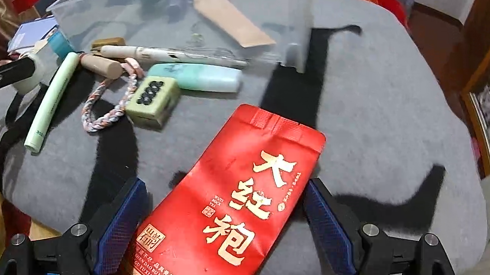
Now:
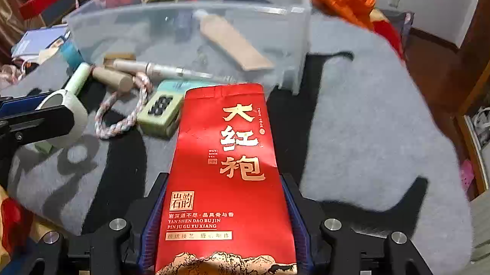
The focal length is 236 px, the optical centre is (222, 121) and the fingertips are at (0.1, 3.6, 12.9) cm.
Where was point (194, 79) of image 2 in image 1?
[188, 61]
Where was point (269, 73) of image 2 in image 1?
[271, 50]
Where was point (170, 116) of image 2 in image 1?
[161, 104]
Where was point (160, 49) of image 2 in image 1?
[152, 30]
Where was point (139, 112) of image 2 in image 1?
[128, 101]
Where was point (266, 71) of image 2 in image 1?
[267, 48]
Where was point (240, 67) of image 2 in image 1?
[238, 45]
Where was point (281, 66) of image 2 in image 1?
[283, 42]
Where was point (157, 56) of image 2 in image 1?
[149, 38]
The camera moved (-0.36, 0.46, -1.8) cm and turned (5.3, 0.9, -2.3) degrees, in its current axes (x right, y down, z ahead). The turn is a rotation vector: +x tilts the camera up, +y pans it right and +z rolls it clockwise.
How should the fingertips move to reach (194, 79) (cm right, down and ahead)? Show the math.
In image 1: (188, 61)
Lens distortion: small
Corrected for the turn = (188, 61) rotated by (-5.3, -0.9, 2.3) degrees = (187, 82)
Parallax in x = 187 - 194 = -7 px, too small to triangulate
Depth by eye ~ 19.9 cm
Right of the camera = (x - centre x) * depth / focal length = (194 - 222) * 19.9 / 236 = -2.4 cm
Down from the camera = (y - centre y) * depth / focal length = (79 - 121) * 19.9 / 236 = -3.5 cm
From the fingertips = (right, down, depth) - fingertips = (-2.4, -3.5, 19.9) - (0.1, 3.6, 12.9) = (-2.5, -7.1, 7.0) cm
Between the fingers? no
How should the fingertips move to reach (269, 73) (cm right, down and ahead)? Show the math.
In image 1: (271, 50)
Lens distortion: small
Corrected for the turn = (271, 50) rotated by (-5.3, -0.9, 2.3) degrees = (268, 75)
Parallax in y = 75 - 73 = 2 px, too small to triangulate
Depth by eye ~ 19.3 cm
Right of the camera ~ 4.0 cm
Down from the camera ~ -4.0 cm
From the fingertips = (right, down, depth) - fingertips = (4.0, -4.0, 19.3) - (0.1, 3.6, 12.9) = (3.9, -7.6, 6.4) cm
Between the fingers? no
